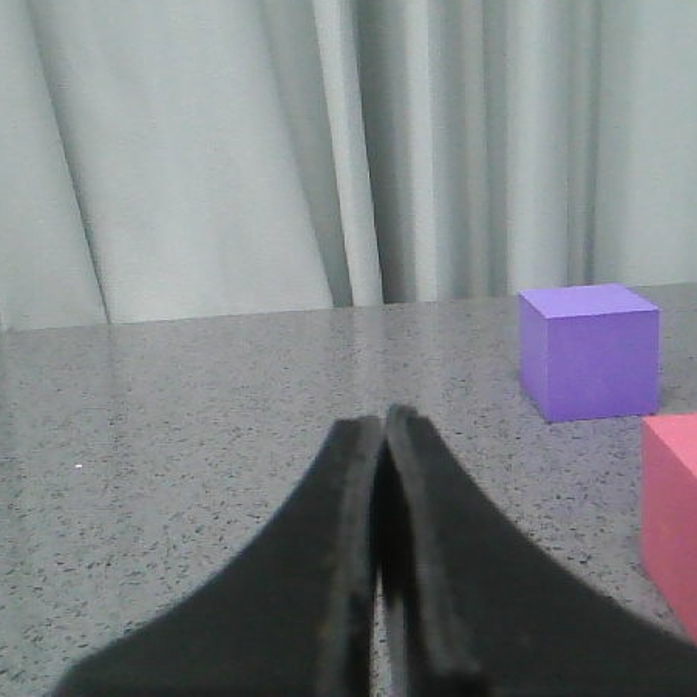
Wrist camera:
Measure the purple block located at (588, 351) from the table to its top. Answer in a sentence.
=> I'd say 6.0 cm.
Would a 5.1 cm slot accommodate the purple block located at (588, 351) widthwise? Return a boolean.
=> false
